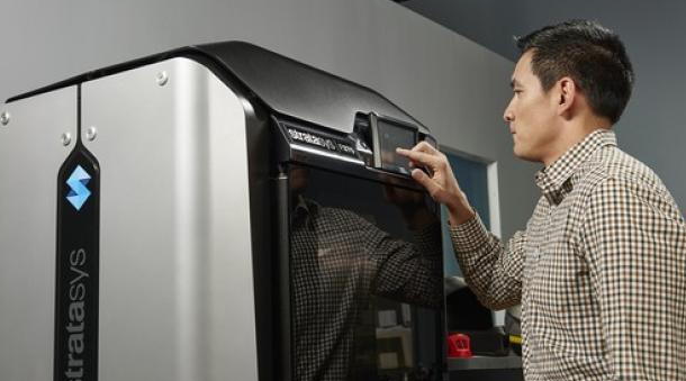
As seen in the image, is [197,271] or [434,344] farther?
[434,344]

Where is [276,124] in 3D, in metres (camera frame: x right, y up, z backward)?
(-0.10, 0.10, -1.38)

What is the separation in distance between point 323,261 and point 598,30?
0.60 meters

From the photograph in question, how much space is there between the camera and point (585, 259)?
137 cm

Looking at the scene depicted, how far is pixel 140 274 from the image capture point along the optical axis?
135 cm

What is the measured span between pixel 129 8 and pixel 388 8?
1274mm

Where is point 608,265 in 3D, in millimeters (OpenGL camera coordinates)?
(372, -105, -1312)

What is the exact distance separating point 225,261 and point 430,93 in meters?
2.30

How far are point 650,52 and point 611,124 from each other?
121 inches

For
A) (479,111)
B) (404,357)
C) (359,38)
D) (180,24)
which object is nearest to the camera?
(404,357)

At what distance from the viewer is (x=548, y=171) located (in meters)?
1.52

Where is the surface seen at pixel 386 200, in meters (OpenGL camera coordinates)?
(0.07, -0.02, -1.62)

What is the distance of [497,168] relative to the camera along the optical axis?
3.93 metres

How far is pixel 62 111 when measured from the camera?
4.90 ft

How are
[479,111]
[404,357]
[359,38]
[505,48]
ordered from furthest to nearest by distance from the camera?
1. [505,48]
2. [479,111]
3. [359,38]
4. [404,357]

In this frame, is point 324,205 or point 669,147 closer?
point 324,205

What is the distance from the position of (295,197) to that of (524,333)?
1.43 feet

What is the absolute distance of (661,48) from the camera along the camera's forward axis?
4.42 m

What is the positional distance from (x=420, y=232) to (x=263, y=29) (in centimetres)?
123

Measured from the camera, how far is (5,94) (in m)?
1.98

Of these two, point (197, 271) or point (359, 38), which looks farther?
point (359, 38)

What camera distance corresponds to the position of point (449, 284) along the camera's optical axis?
2.89m

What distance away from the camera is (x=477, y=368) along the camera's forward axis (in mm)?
2478
